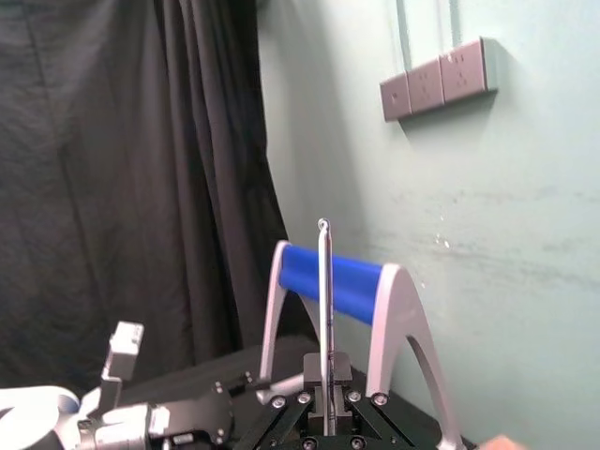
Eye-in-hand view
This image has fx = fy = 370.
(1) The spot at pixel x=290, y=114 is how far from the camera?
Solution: 132.2 centimeters.
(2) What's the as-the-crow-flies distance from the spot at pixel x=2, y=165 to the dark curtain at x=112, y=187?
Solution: 33.2 centimeters.
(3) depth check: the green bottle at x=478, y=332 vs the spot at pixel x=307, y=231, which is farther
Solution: No green bottle in view.
